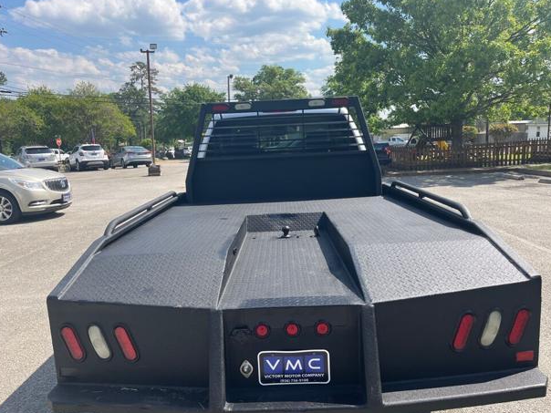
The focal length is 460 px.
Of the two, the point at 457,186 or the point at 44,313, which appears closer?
the point at 44,313

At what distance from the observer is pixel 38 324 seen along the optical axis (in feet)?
15.0

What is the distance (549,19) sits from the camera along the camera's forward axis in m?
17.3

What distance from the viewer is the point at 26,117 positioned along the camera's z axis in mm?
39834

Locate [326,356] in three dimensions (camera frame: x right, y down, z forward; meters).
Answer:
(0.23, 0.67, 2.07)

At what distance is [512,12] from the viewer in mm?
17798

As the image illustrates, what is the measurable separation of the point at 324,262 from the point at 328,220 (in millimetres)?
598

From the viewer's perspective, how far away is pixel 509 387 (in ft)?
6.89

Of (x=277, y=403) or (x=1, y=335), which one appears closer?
(x=277, y=403)

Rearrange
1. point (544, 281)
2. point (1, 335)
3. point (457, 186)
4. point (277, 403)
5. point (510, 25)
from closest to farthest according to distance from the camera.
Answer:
1. point (277, 403)
2. point (1, 335)
3. point (544, 281)
4. point (457, 186)
5. point (510, 25)

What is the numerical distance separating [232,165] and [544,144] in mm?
19305

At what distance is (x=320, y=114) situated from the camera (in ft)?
15.9

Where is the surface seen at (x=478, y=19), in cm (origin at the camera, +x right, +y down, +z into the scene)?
(775, -714, 1787)

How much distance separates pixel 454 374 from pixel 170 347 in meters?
1.33

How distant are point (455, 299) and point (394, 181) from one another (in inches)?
101

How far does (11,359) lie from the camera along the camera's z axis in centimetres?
384

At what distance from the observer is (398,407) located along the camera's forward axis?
77.8 inches

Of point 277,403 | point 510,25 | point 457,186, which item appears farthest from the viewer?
point 510,25

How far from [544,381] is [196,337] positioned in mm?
1606

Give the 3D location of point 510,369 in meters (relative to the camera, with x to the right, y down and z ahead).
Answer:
(1.11, 0.77, 2.20)

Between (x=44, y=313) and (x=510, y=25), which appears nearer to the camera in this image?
(x=44, y=313)

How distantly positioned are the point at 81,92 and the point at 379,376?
6686cm

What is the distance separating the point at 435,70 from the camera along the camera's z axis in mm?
17346
